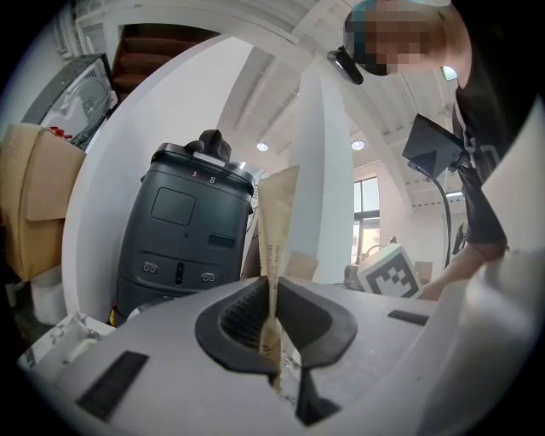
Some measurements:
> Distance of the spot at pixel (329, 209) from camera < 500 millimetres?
Yes
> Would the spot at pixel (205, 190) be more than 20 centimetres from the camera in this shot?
Yes
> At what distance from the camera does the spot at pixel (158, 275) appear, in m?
0.362 metres
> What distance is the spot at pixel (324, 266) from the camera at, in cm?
34.8 centimetres
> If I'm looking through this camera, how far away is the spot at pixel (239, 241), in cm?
58.6 centimetres
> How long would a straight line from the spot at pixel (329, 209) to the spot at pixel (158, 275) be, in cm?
65.4 centimetres
